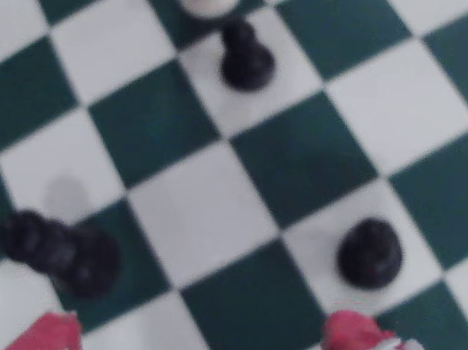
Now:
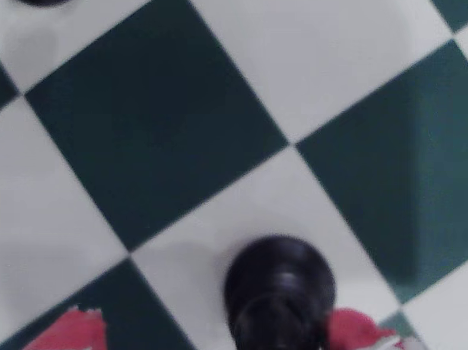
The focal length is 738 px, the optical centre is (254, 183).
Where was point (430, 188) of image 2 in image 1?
[462, 206]
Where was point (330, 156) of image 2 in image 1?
[405, 185]
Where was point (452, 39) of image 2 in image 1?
out of view
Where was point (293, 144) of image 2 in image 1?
[385, 177]
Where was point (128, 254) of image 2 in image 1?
[282, 234]
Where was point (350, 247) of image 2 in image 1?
[415, 237]
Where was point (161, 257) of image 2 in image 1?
[303, 237]
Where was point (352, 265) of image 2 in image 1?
[416, 248]
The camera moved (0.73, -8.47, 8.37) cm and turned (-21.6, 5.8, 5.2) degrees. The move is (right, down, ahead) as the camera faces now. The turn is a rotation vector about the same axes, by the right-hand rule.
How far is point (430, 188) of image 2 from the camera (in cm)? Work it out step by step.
Match in image 1: (462, 206)
Lens distortion: too large to triangulate
Estimated depth: about 13.7 cm
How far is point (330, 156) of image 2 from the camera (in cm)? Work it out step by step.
Match in image 1: (405, 185)
Lens distortion: small
Without the rotation = (405, 185) rotated by (21.6, -5.8, -5.2) degrees = (323, -116)
Disparity in y = -116 - 156 = -272 px
Pixels from centre = -116 - 183 = -299 px
Depth = (focal length * move down - pixels from centre * move ahead) / disparity = (738 * (-8.47) - (-299) * 8.37) / (-272) = (-6250.86 - (-2502.63)) / (-272) = -3748.23 / (-272) = 13.8 cm
